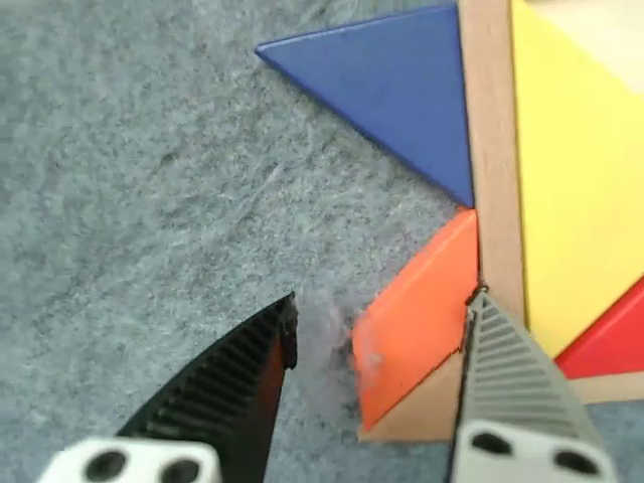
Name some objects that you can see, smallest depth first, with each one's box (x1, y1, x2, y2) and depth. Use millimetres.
1. yellow triangle block: [512, 0, 644, 356]; 103 mm
2. blue triangle block: [256, 5, 474, 207]; 106 mm
3. orange parallelogram block: [555, 277, 644, 378]; 121 mm
4. orange parallelogram block: [352, 209, 478, 431]; 129 mm

